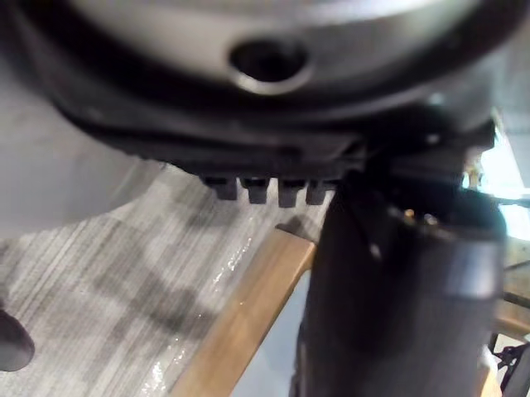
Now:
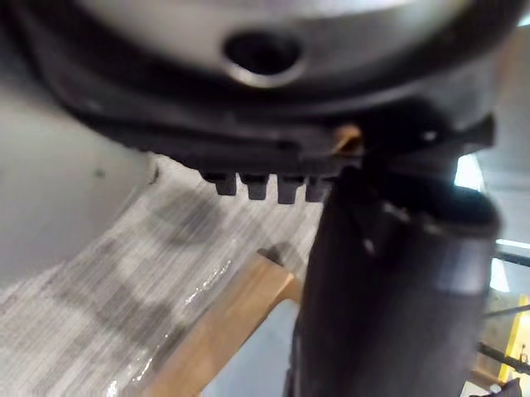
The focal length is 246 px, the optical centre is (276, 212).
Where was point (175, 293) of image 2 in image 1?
[202, 274]
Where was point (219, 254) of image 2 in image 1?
[239, 232]
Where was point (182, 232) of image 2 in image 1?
[200, 215]
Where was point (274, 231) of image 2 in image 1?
hidden
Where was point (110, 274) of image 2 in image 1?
[137, 262]
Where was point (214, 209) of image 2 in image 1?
hidden
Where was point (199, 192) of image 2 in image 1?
hidden
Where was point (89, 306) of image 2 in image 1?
[123, 294]
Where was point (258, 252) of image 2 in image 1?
[277, 227]
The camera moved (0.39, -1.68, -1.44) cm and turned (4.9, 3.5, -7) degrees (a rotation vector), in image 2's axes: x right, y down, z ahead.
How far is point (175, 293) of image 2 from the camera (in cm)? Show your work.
Match in image 1: (202, 274)
Lens distortion: small
Without the rotation = (202, 274) rotated by (-4.9, -3.5, 7) degrees = (175, 288)
Shift in y = 288 - 293 = -5 px, too small to triangulate
Estimated depth ≈ 65.8 cm
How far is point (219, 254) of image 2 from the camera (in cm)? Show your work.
Match in image 1: (239, 232)
Lens distortion: small
Without the rotation = (239, 232) rotated by (-4.9, -3.5, 7) degrees = (220, 248)
Shift in y = 248 - 254 = -6 px, too small to triangulate
Estimated depth ≈ 70.3 cm
